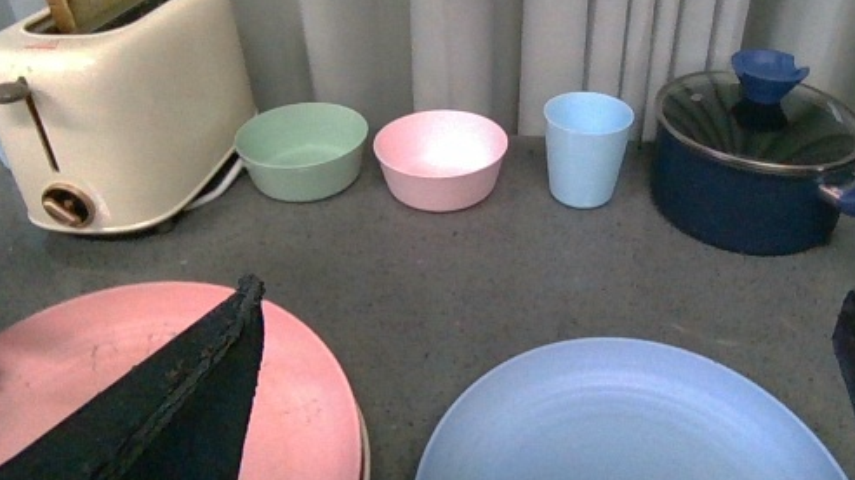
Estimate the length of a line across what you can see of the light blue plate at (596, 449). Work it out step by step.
Physical size ≈ 21.0 cm
Edges: (426, 451), (826, 451)
Apparent size = 826 − 426 = 400 px
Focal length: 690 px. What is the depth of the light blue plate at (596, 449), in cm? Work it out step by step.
Distance = focal length × physical size / apparent size = 690 × 21.0 / 400 = 36.2 cm
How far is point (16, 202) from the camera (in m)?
0.600
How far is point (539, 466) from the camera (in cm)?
37.7
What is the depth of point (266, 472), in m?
0.367
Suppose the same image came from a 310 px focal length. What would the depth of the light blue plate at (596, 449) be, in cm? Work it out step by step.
Distance = focal length × physical size / apparent size = 310 × 21.0 / 400 = 16.3 cm
